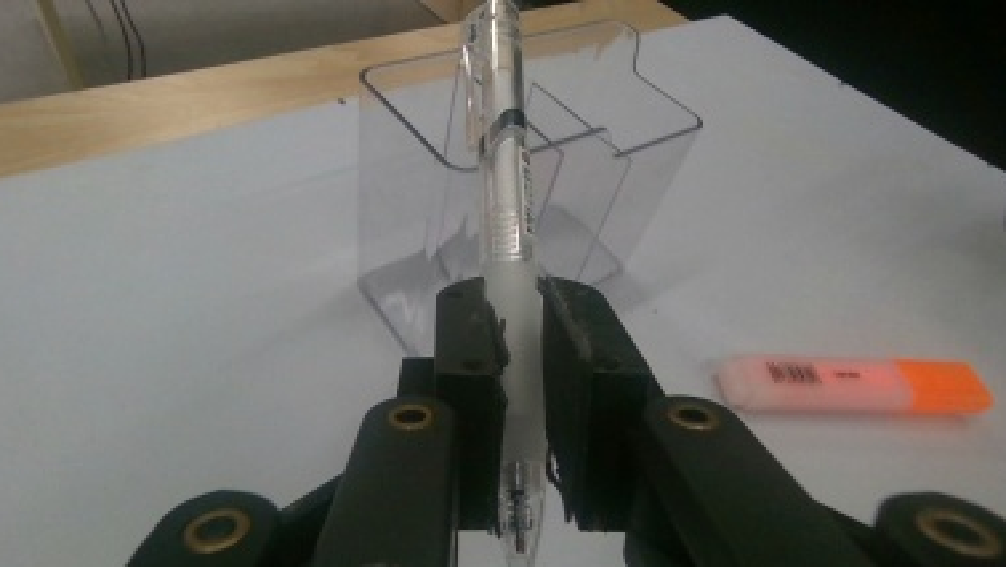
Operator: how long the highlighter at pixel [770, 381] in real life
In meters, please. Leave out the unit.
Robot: 0.122
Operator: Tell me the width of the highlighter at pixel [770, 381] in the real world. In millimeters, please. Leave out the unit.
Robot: 23
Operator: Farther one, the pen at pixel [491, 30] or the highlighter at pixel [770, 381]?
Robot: highlighter
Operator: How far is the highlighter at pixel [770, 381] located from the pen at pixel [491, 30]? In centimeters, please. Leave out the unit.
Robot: 18.3
